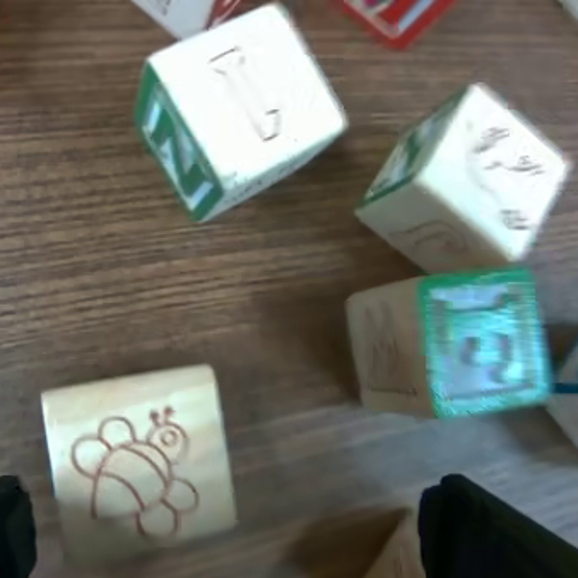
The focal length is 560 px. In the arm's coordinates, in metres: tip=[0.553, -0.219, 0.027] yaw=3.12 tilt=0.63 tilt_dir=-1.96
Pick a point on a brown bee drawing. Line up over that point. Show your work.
Brown bee drawing: at (135, 465)
Spot straight below the gripper: (220, 496)
Error right in the picture ~ -0.016 m
Error up in the picture ~ 0.006 m
Picture right, in the arm's axes = (cos(yaw), sin(yaw)) = (cos(3.12), sin(3.12)) = (-1.000, 0.022)
Picture up, in the arm's axes = (-sin(yaw), cos(yaw)) = (-0.022, -1.000)
Move = error right * picture right + error up * picture up = -0.016 * (-1.000, 0.022) + 0.006 * (-0.022, -1.000) = (0.016, -0.006) m
Target = tip + move = (0.553, -0.219) + (0.016, -0.006) = (0.569, -0.225) m
Distance to move = sqrt(0.016**2 + (-0.006)**2) = 0.017 m
Lined up to begin with (within 0.02 m)? 0.017 < 0.02, so yes
